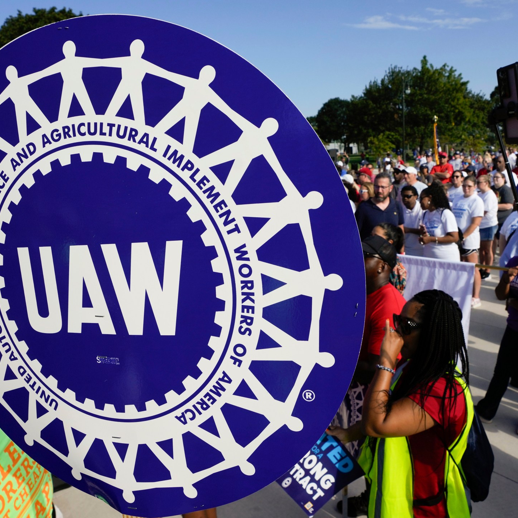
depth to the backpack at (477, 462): 223 centimetres
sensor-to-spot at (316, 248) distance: 110 centimetres
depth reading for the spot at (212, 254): 116 centimetres
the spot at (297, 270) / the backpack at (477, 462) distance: 147 centimetres
